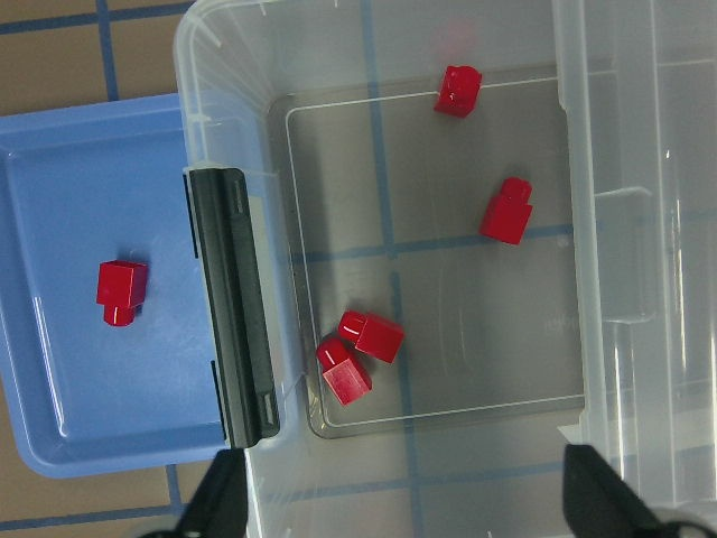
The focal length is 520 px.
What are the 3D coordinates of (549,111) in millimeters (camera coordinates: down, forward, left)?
(-142, 471, -169)

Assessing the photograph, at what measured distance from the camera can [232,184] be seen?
0.934ft

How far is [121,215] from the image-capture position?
0.480 metres

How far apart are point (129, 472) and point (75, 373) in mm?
109

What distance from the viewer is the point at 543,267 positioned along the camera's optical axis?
1.595 feet

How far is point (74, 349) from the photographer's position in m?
0.492

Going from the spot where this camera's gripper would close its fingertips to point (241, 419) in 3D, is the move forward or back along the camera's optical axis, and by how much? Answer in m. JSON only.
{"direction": "forward", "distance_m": 0.120}

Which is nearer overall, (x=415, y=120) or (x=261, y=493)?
(x=261, y=493)

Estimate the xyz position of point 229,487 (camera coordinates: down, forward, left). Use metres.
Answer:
(0.054, 0.128, 0.033)

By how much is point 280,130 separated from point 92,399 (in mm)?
313

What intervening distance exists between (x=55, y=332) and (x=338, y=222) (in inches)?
11.35

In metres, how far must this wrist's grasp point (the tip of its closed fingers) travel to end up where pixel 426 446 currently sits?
0.359

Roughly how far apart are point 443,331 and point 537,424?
0.422ft

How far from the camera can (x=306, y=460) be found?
1.573 ft

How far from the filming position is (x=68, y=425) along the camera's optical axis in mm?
498

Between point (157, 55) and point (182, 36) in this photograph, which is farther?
point (157, 55)

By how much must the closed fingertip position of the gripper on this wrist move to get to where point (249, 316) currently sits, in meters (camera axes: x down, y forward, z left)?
(-0.032, 0.126, 0.075)

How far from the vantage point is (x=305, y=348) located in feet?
1.611

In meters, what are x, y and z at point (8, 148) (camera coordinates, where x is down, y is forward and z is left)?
(-0.107, 0.462, 0.318)

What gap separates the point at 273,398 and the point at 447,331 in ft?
0.774

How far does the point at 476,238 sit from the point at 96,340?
0.371 m

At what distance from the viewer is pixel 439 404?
1.625 feet

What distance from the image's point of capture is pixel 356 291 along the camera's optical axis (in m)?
0.488

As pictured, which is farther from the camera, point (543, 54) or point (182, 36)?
point (543, 54)

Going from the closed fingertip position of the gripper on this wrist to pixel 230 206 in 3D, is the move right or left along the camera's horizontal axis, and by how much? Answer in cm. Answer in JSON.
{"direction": "left", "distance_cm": 8.4}
